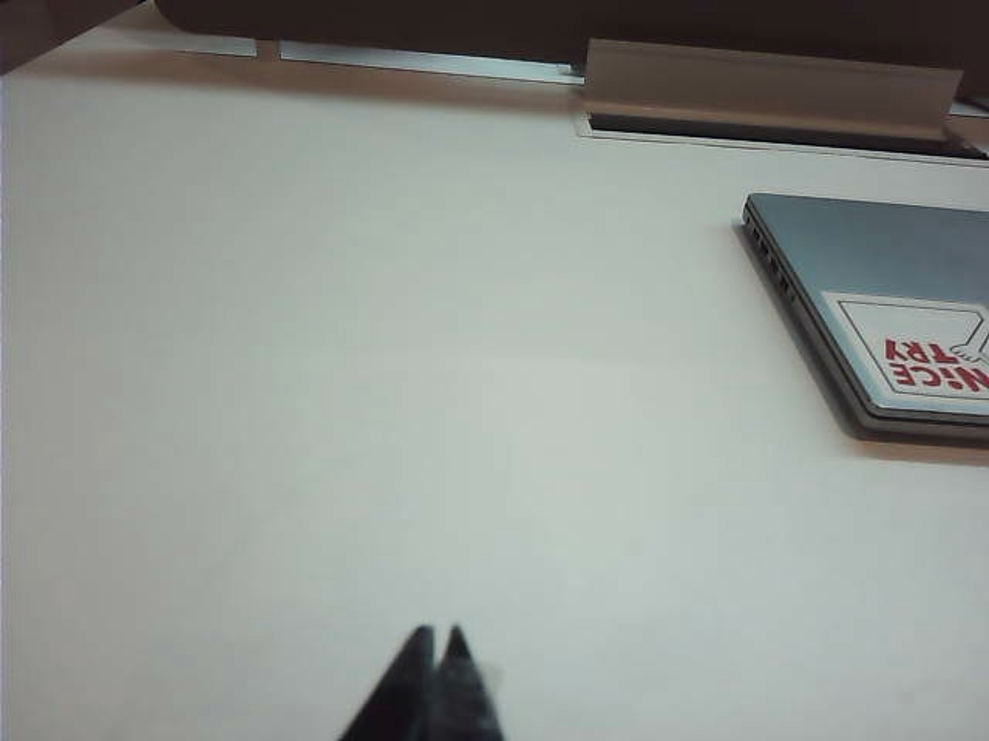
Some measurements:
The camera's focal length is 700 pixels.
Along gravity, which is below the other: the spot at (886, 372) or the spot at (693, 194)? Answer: Of the spot at (886, 372) and the spot at (693, 194), the spot at (693, 194) is lower.
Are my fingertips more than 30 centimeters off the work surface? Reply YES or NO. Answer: NO.
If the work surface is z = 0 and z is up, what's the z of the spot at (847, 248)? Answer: The spot at (847, 248) is 2.1 centimeters above the work surface.
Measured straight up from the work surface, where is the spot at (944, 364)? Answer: Relative to the work surface, the height of the spot at (944, 364) is 2.0 centimeters.
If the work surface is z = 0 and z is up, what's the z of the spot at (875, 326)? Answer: Relative to the work surface, the height of the spot at (875, 326) is 2.1 centimeters.
